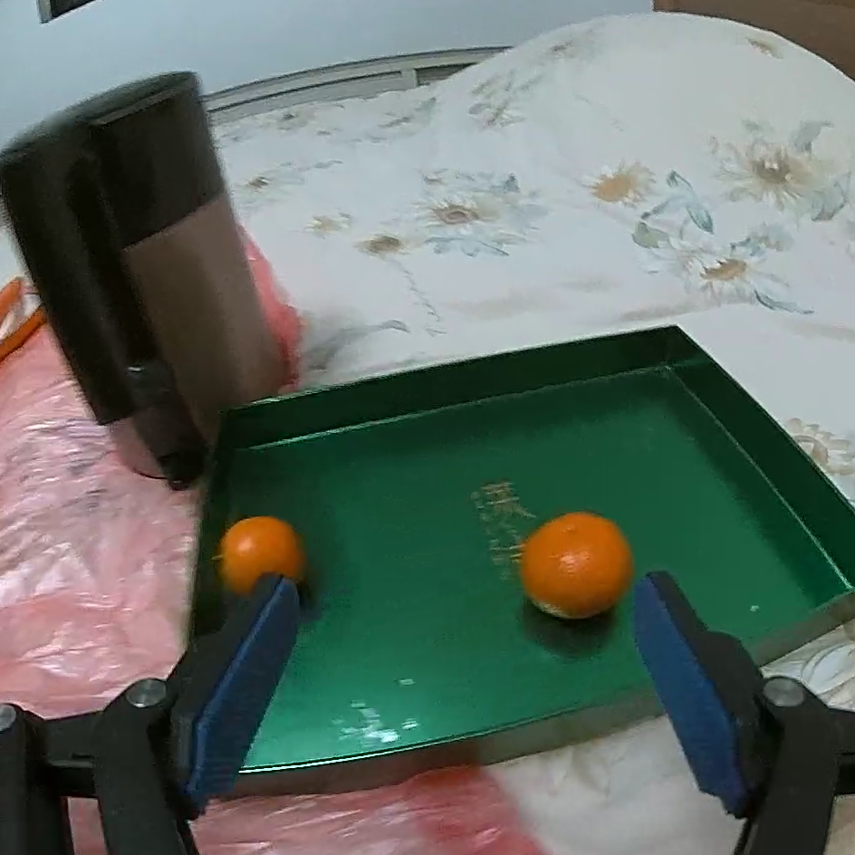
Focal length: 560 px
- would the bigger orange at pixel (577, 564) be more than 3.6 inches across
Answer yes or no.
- No
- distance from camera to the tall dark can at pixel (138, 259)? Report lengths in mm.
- About 244 millimeters
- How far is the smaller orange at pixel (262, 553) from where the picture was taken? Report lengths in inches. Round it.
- About 9 inches
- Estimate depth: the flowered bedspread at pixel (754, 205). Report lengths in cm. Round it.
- About 51 centimeters
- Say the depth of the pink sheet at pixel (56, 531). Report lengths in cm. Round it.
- About 28 centimeters
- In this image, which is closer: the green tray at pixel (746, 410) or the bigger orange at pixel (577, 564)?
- The bigger orange
